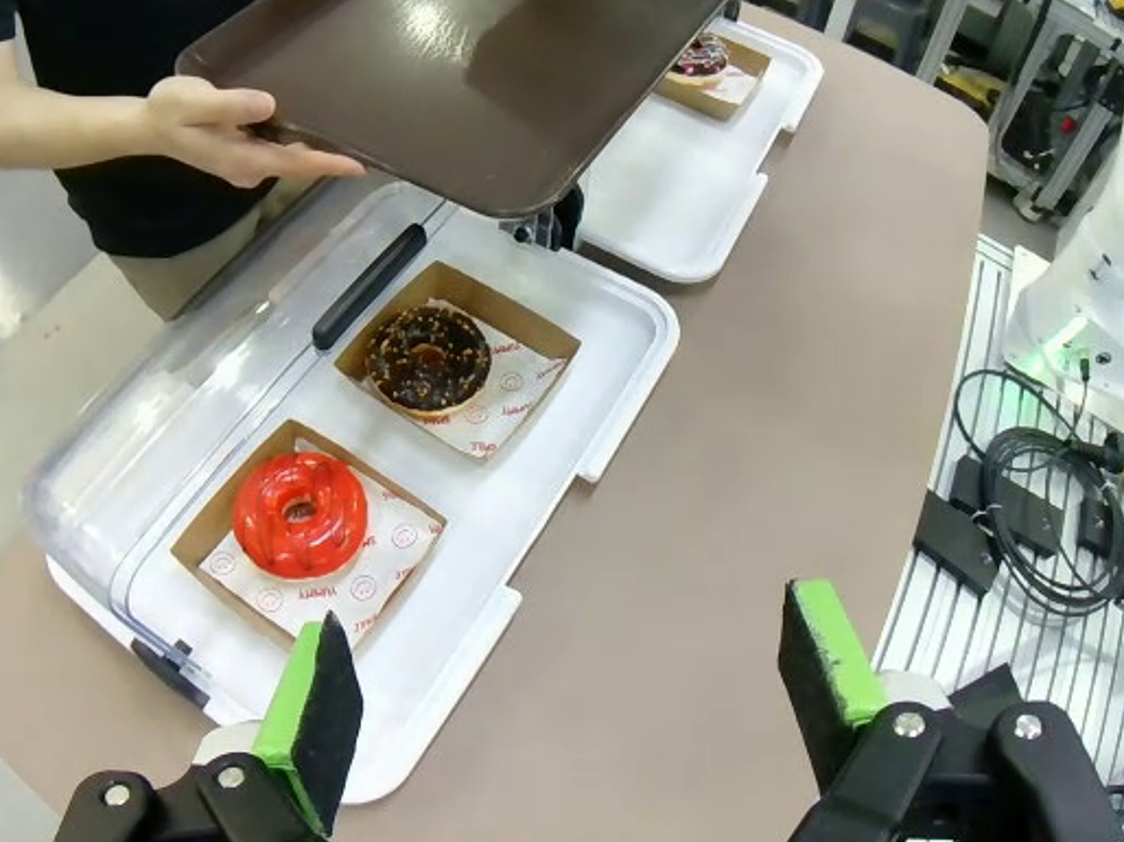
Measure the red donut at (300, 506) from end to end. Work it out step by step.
Physical span ≈ 8.9 cm
Edges: (235, 516), (366, 516)
Span in pixels = 366 - 235 = 131 px
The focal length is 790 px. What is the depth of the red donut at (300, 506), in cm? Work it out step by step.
Depth = focal length · physical span / span in pixels = 790 · 8.9 / 131 = 53.7 cm
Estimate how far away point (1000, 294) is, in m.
0.91
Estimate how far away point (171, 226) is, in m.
0.81
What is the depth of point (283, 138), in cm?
51.0
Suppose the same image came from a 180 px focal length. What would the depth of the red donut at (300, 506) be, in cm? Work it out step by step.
Depth = focal length · physical span / span in pixels = 180 · 8.9 / 131 = 12.2 cm
